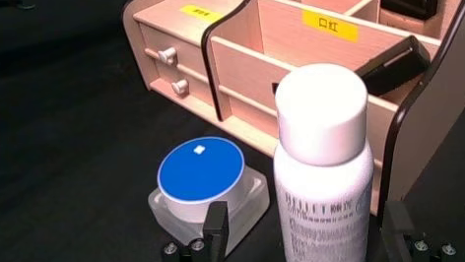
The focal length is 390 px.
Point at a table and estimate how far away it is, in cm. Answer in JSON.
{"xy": [73, 151], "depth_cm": 33.8}
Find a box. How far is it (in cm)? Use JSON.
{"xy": [448, 80], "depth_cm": 26.0}
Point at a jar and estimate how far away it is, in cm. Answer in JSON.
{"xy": [203, 175], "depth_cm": 23.4}
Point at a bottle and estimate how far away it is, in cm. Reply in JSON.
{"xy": [322, 169], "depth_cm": 14.9}
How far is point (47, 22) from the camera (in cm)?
56.2
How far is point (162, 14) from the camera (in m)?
0.359
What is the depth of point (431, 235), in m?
0.250
